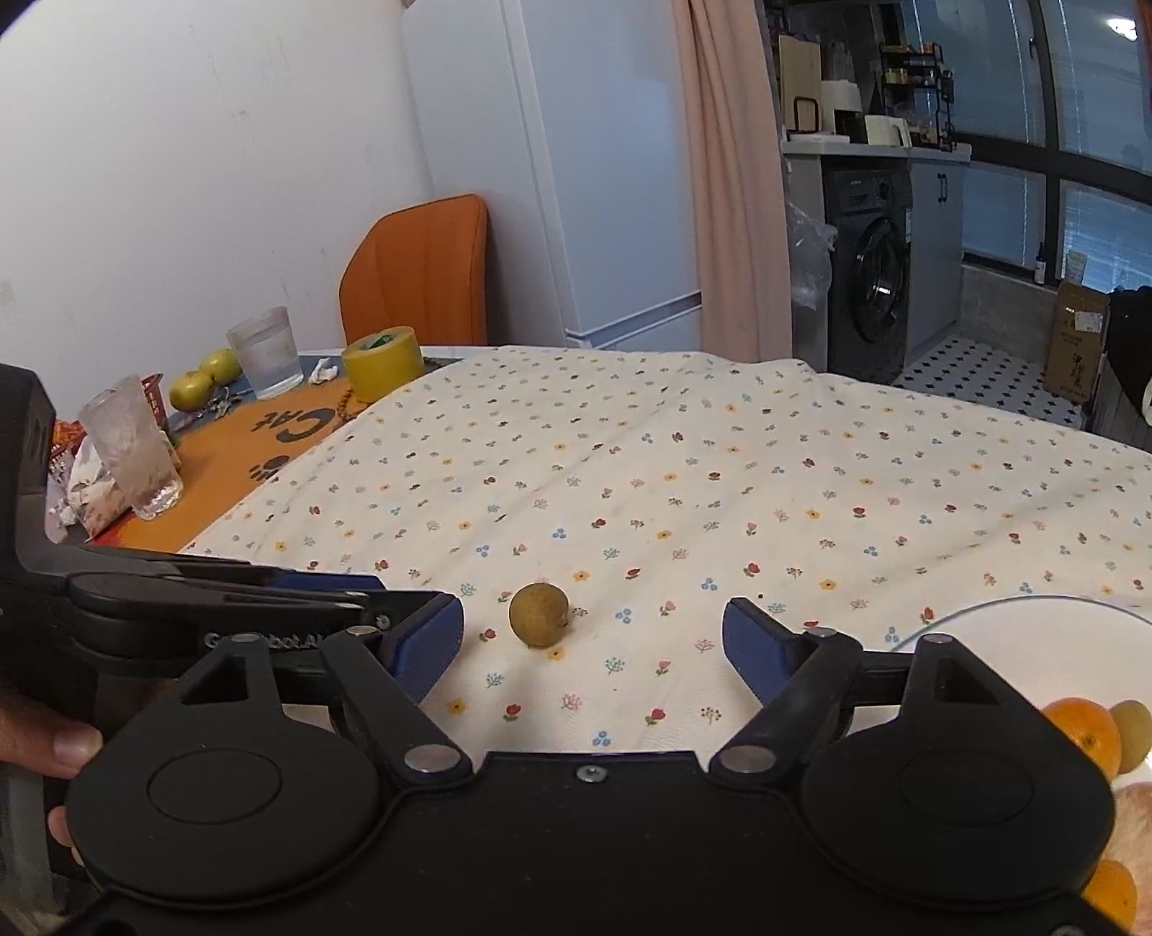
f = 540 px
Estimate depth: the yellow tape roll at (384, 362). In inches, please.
Approximately 18.9 in.
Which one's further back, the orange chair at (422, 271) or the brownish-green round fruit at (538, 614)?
I think the orange chair.
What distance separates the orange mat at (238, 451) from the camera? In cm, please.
That's 47.1 cm.
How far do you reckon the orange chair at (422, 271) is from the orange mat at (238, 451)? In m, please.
Close to 0.737 m.
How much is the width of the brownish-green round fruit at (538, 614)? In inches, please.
It's about 1.0 in across.
